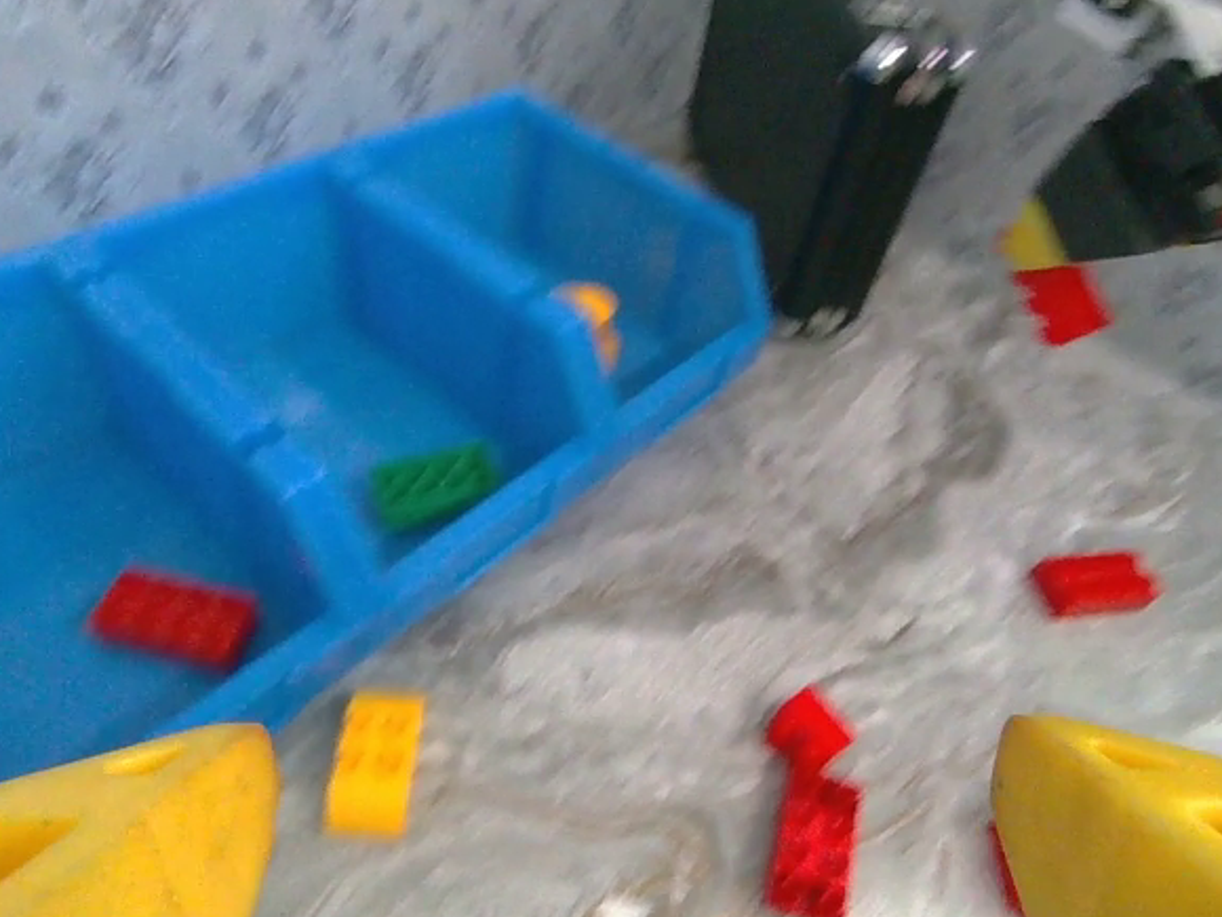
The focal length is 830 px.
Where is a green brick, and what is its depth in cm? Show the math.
Location: (414, 492)
Edges: (373, 502), (495, 471)
Size in pixels = sqrt((495 - 373)^2 + (502 - 471)^2) = 126 px
Physical size ≈ 6.7 cm
Depth = focal length * physical size / size in pixels = 830 * 6.7 / 126 = 44.1 cm
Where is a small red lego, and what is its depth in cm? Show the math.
Location: (161, 614)
Edges: (103, 602), (248, 635)
Size in pixels = sqrt((248 - 103)^2 + (635 - 602)^2) = 149 px
Physical size ≈ 6.8 cm
Depth = focal length * physical size / size in pixels = 830 * 6.8 / 149 = 37.9 cm
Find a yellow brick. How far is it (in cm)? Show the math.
Location: (367, 797)
Edges: (362, 833), (384, 694)
Size in pixels = sqrt((384 - 362)^2 + (833 - 694)^2) = 141 px
Physical size ≈ 5.7 cm
Depth = focal length * physical size / size in pixels = 830 * 5.7 / 141 = 33.6 cm
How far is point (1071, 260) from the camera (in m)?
0.359
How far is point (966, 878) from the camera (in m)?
0.368
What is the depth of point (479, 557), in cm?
40.2
